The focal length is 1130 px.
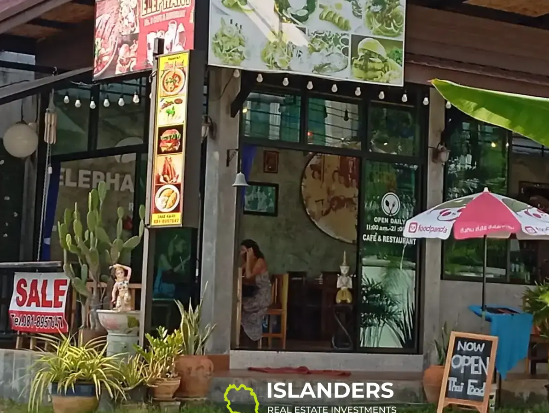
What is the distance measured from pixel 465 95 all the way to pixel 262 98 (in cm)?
1108

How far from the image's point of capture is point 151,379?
10.4 m

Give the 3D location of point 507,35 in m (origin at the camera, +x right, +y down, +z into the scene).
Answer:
(2.78, -2.04, 13.32)

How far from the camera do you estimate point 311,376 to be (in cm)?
1202

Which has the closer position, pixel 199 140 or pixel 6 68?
pixel 199 140

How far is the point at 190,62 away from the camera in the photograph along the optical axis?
10.3 meters

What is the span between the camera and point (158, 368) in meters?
10.5

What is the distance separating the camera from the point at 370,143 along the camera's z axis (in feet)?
42.8

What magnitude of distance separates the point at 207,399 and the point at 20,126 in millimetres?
4869

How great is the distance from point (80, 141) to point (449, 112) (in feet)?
15.1

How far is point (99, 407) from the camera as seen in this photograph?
10.5m

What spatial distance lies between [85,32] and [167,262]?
3.32 metres

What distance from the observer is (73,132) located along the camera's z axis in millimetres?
14296

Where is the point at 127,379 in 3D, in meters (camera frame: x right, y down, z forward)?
(-1.34, 1.58, 10.42)

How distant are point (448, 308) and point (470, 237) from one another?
8.15ft

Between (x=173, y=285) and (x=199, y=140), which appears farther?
(x=173, y=285)

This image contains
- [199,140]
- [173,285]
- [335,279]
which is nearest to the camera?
[199,140]

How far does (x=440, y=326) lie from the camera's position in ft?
43.9

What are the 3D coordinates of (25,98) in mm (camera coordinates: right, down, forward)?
(-3226, -1395, 14636)

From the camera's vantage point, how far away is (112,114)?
13.9 m

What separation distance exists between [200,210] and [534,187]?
628 centimetres

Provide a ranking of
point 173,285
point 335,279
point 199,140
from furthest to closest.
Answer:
point 335,279 > point 173,285 > point 199,140

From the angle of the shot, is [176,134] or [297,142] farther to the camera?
[297,142]
